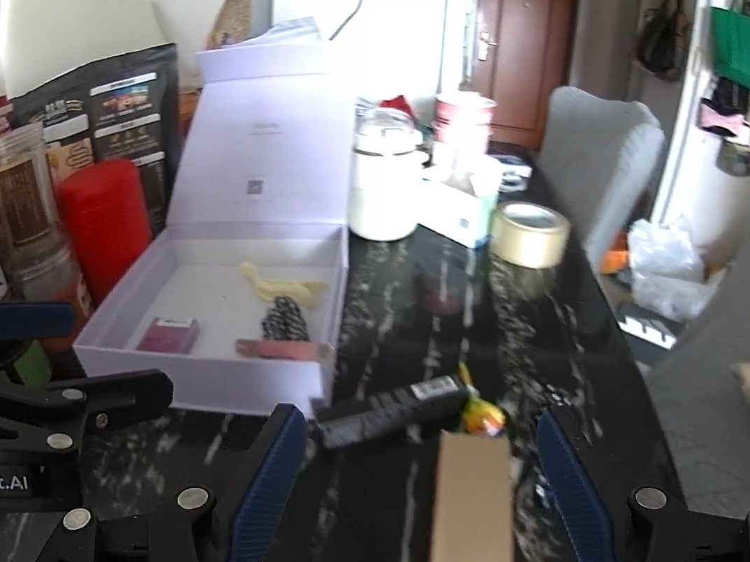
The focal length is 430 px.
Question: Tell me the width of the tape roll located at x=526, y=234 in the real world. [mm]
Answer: 100

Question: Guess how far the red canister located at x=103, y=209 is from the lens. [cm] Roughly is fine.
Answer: 34

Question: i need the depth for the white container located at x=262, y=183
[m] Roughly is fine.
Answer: 0.47

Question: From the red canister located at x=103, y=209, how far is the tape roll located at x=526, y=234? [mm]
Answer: 482

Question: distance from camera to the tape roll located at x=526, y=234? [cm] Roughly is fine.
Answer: 52

